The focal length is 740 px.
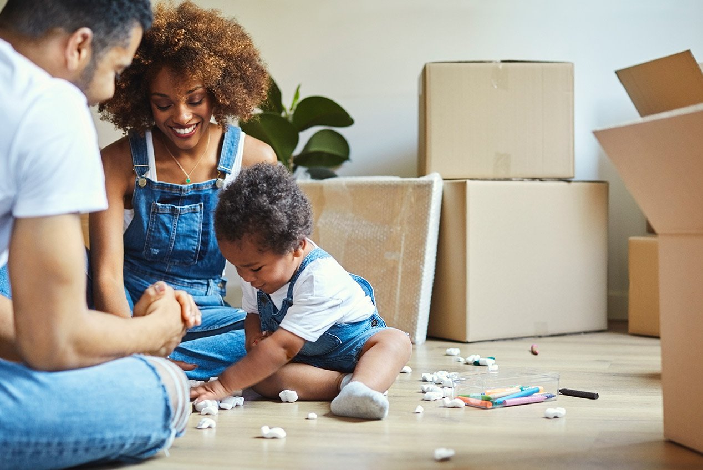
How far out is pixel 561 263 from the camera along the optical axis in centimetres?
214

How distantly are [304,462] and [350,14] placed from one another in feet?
6.32

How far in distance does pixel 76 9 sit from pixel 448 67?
1405 mm

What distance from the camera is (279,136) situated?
227cm

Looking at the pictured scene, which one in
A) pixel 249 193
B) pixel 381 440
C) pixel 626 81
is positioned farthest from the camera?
pixel 626 81

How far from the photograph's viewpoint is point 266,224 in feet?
4.16

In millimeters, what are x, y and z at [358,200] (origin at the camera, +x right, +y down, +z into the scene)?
(20, -99, 2139)

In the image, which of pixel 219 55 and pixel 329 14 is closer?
pixel 219 55

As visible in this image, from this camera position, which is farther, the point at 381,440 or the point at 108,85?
the point at 381,440

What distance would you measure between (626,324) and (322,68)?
1336 mm

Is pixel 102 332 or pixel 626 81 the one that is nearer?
pixel 102 332

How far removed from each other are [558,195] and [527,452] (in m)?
1.24

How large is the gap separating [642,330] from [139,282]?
1.43 metres

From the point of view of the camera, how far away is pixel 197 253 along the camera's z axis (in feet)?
5.24

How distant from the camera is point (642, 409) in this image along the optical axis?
1.25 m

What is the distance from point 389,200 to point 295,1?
0.94 meters

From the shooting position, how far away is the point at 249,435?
3.64 feet

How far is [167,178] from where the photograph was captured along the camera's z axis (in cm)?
156

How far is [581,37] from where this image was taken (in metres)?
2.47

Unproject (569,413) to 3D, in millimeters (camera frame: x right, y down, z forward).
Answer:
(359, 294, 1220)

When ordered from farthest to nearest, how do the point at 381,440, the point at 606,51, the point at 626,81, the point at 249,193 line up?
the point at 606,51, the point at 626,81, the point at 249,193, the point at 381,440

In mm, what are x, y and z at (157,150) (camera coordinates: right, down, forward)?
(-412, -179, 1577)

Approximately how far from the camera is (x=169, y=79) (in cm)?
149
